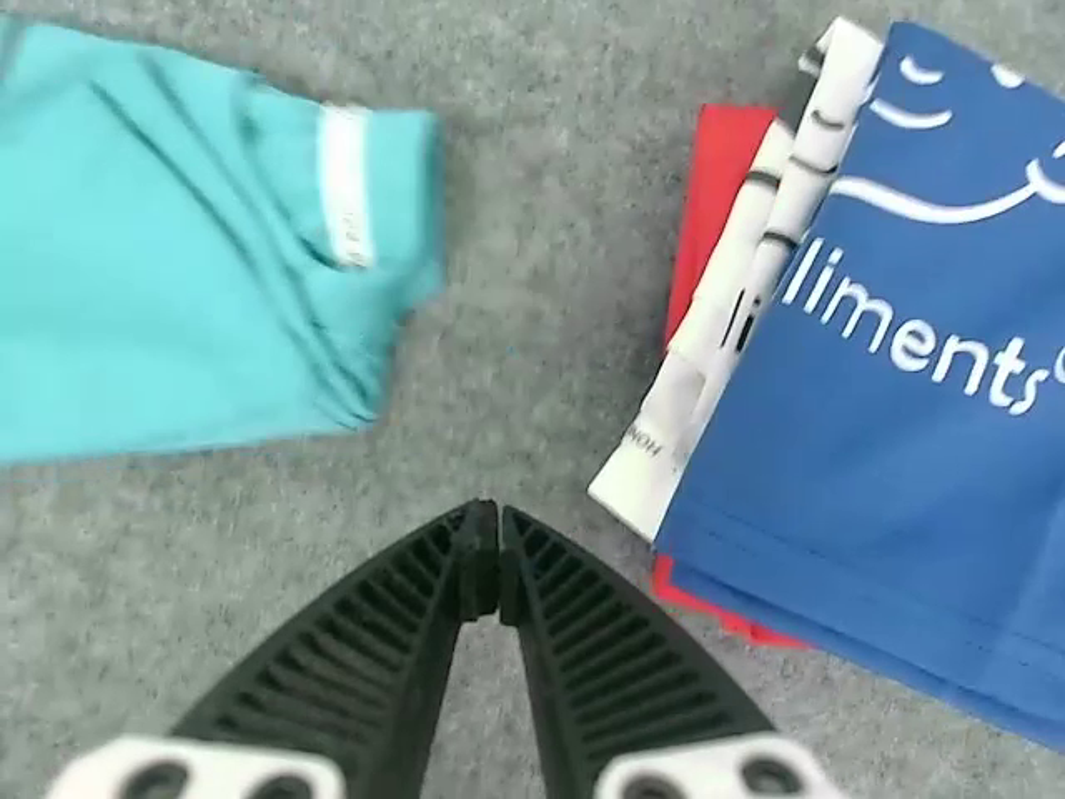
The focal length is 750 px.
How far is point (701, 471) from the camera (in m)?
0.199
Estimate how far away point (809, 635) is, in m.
0.195
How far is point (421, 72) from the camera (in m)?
0.239
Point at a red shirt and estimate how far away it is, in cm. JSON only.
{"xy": [708, 218], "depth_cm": 23.5}
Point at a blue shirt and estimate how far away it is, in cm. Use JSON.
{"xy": [899, 333], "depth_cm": 20.7}
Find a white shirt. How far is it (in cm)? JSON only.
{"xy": [716, 368], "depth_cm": 22.3}
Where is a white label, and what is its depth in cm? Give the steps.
Location: (346, 185)
Edge pixels: (344, 107), (346, 265)
Apparent size = sqrt((346 - 344)**2 + (265 - 107)**2) = 158 px
Physical size ~ 4.5 cm
Depth = focal length * physical size / apparent size = 750 * 4.5 / 158 = 21.4 cm
